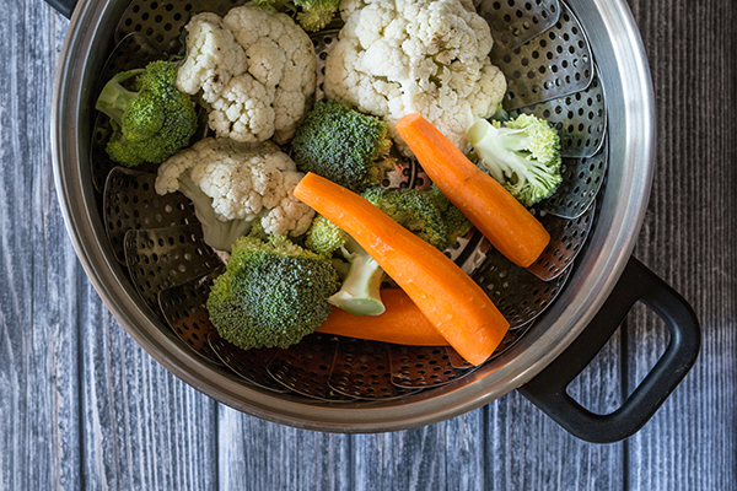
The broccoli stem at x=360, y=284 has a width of 0.026 m.
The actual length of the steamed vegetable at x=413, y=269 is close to 0.117 m.
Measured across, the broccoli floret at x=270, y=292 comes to 0.061 m.
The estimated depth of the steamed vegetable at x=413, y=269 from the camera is 0.294 m.
